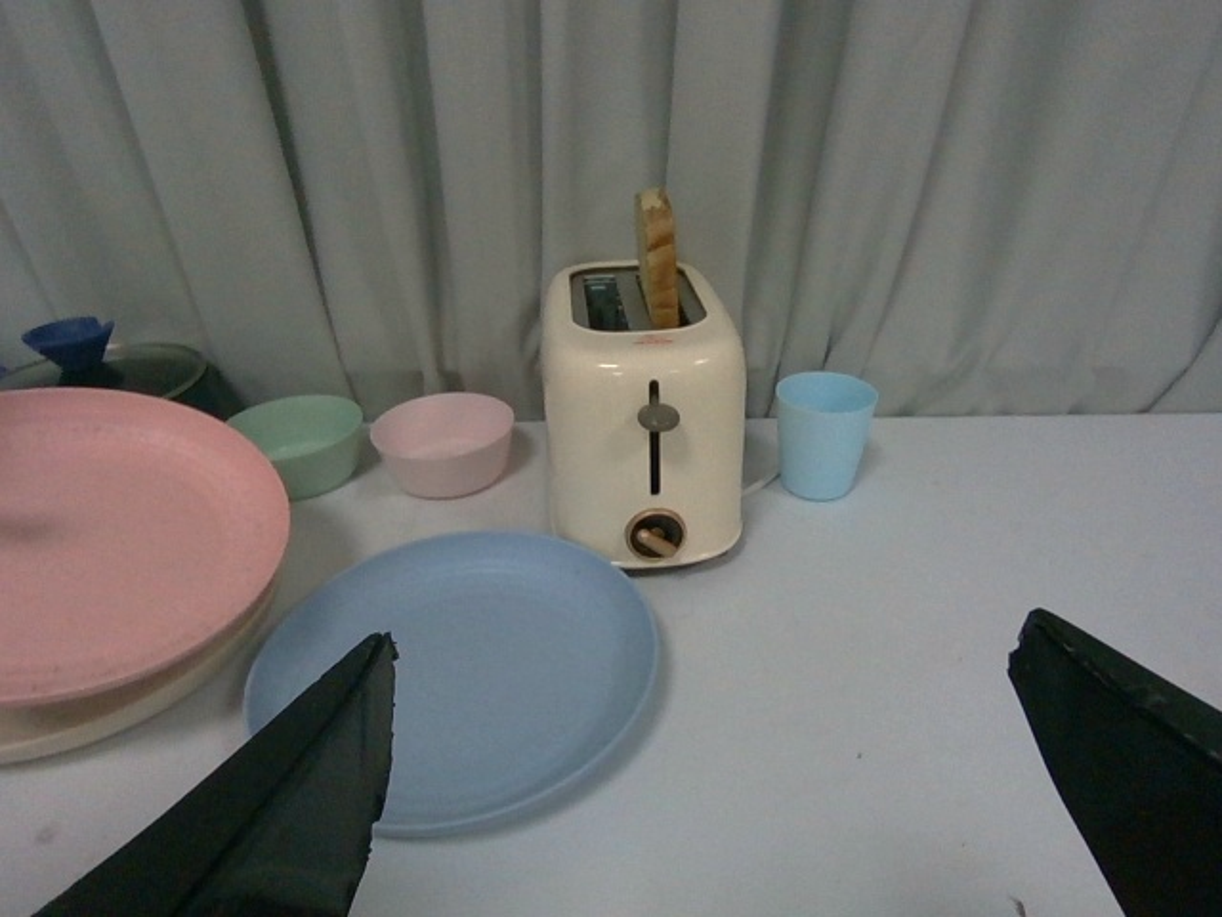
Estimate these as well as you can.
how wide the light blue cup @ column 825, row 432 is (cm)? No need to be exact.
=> about 7 centimetres
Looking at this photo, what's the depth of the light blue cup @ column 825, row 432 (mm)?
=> about 566 millimetres
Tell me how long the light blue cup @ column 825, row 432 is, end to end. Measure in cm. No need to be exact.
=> about 10 centimetres
